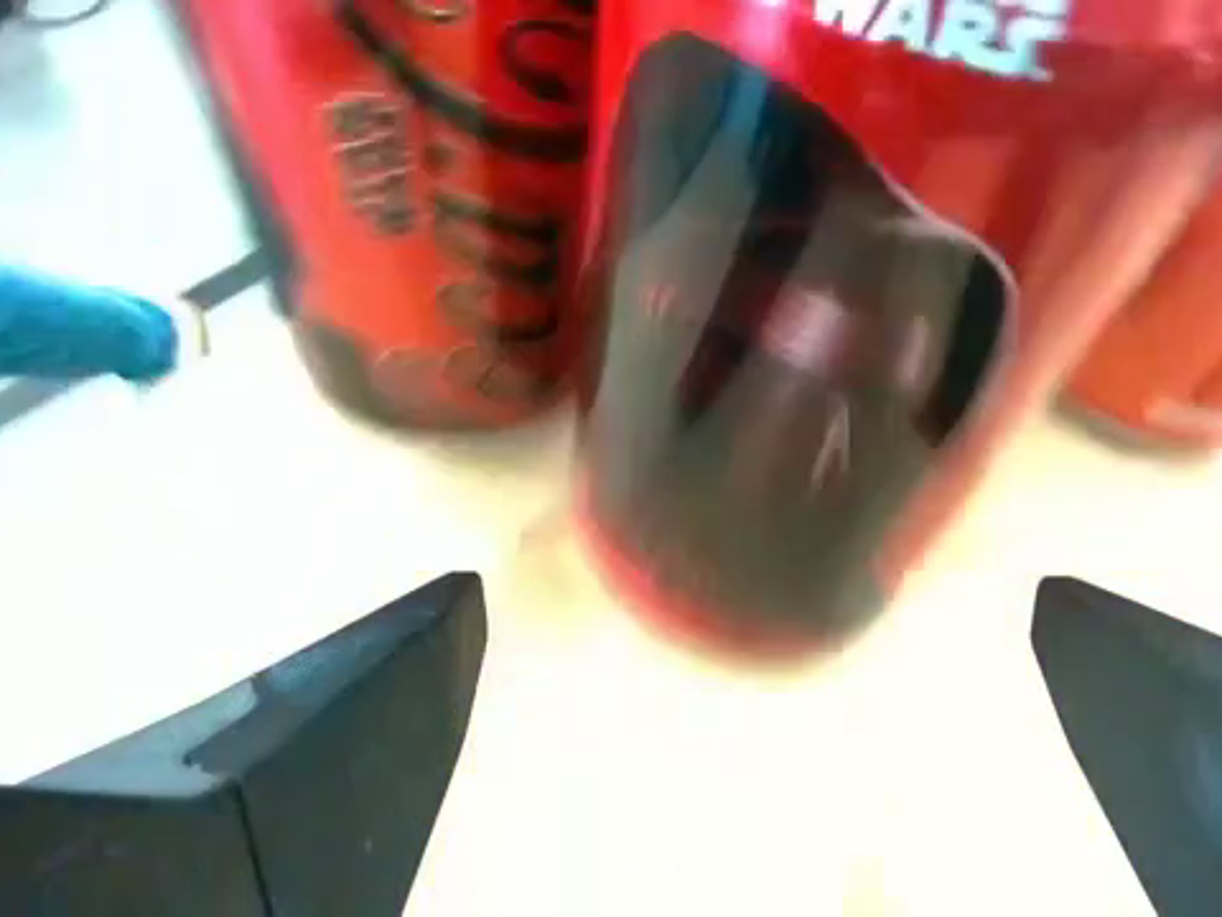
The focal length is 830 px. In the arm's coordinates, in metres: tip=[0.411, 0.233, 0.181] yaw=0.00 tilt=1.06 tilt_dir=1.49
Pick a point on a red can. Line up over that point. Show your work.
Red can: pixel (902, 174)
Where the gripper would land: (722, 717)
Error right in the image ≈ 0.003 m
Error up in the image ≈ 0.013 m
Image right, in the arm's axes = (cos(yaw), sin(yaw)) = (cos(0.00), sin(0.00)) = (1.000, 0.000)
Image up, in the arm's axes = (-sin(yaw), cos(yaw)) = (0.000, 1.000)
Move = error right × image right + error up × image up = 0.003 × (1.000, 0.000) + 0.013 × (0.000, 1.000) = (0.003, 0.013) m
Target = tip + move = (0.411, 0.233) + (0.003, 0.013) = (0.414, 0.246) m
Distance to move = √(0.003² + 0.013²) = 0.013 m
Lined up already (within 0.02 m)? 0.013 < 0.02, so yes
